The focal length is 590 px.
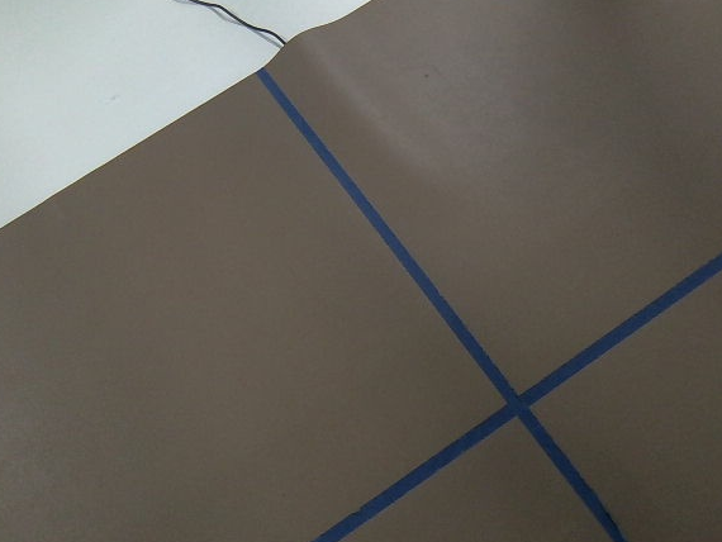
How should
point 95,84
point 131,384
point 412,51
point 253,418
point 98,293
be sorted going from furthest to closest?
point 95,84
point 412,51
point 98,293
point 131,384
point 253,418

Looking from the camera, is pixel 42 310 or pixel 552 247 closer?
pixel 552 247

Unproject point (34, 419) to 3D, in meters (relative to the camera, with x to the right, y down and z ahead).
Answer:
(-0.263, 0.120, 0.475)

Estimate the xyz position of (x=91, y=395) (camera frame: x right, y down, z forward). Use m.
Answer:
(-0.216, 0.100, 0.475)

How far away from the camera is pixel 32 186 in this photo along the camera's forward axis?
28.10 inches

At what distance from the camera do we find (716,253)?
0.431 m

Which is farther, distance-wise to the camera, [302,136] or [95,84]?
[95,84]

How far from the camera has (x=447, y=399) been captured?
1.389 ft

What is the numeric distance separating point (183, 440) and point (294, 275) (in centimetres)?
15.3

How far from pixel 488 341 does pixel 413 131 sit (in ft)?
0.665

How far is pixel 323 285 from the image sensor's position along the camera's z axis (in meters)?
0.478

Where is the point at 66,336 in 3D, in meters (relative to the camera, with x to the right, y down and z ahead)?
(-0.249, 0.055, 0.501)

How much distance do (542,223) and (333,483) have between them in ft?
0.833

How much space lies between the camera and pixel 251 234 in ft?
1.672

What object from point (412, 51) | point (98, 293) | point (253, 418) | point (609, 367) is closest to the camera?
point (609, 367)

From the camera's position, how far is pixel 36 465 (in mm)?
459

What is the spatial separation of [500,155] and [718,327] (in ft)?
0.692

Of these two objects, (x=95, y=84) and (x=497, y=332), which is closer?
(x=497, y=332)

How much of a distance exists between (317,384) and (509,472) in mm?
152

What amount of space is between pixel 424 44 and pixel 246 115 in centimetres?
18.2

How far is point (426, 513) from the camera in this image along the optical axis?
0.395 m

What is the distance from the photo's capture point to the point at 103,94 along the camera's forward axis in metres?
0.756

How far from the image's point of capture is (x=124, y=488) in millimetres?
439
